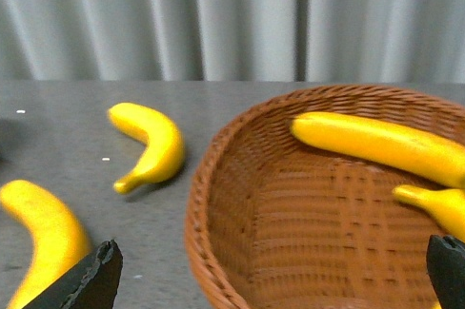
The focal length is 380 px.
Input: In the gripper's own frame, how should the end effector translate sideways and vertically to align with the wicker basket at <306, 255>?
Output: Right: 4.7 cm; down: 13.1 cm.
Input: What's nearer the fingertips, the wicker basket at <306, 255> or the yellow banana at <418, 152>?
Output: The wicker basket.
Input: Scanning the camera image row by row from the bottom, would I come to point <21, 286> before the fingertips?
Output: Yes.
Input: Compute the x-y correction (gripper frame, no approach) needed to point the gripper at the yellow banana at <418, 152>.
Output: Right: 15.2 cm; down: 8.6 cm.
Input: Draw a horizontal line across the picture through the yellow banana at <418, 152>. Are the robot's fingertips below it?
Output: Yes.
